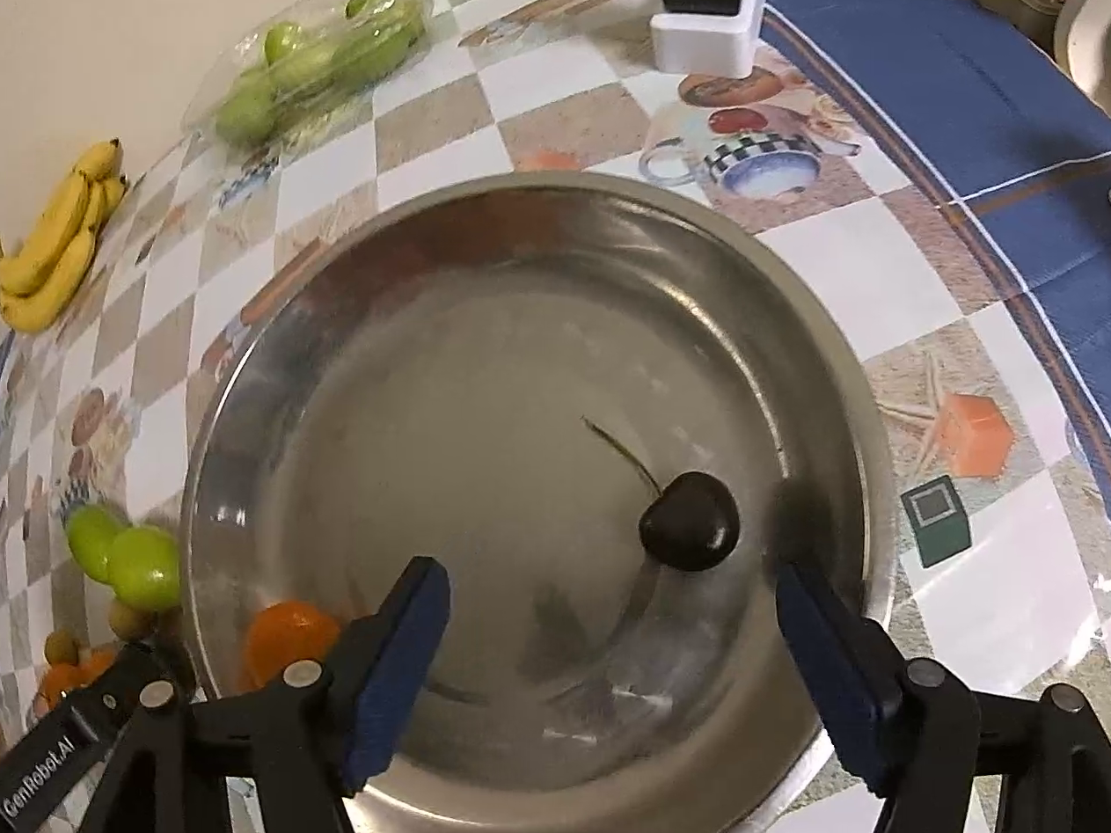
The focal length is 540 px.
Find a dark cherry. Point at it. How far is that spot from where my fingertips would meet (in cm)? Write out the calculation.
Where the fingertips would meet: pixel (613, 573), depth: about 12.9 cm
Dark cherry: pixel (688, 535), depth: about 13.8 cm
Forward = object depth - fingertip depth = 13.8 - 12.9 = 0.9 cm
Right of the fingertips: about 2.0 cm
Down from the fingertips: about -0.8 cm
Straight-line distance = sqrt(forward^2 + right^2 + down^2) = sqrt(0.9^2 + 2.0^2 + (-0.8)^2) = 2.3 cm
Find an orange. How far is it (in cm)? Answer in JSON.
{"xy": [288, 634], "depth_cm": 13.9}
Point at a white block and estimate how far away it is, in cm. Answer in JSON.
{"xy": [704, 44], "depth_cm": 20.8}
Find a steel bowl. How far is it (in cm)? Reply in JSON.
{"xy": [365, 381], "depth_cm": 19.4}
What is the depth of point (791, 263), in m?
0.180
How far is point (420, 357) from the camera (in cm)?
19.3
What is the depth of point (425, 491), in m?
0.177
